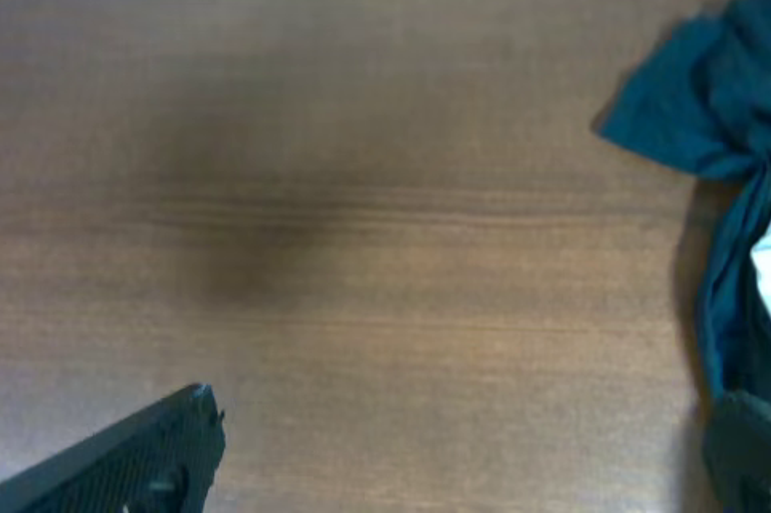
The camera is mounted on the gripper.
Along the gripper's pointing direction, would the blue garment at column 693, row 115 lie beyond a 68 centimetres advance?
Answer:
no
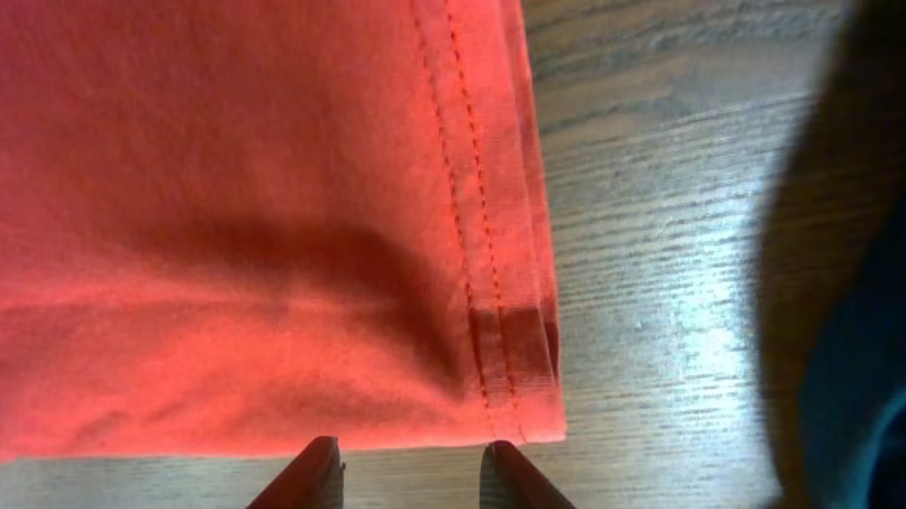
Along the gripper's pointing direction, would the blue garment at column 858, row 380 lie beyond a 1.9 centimetres advance?
Answer:
no
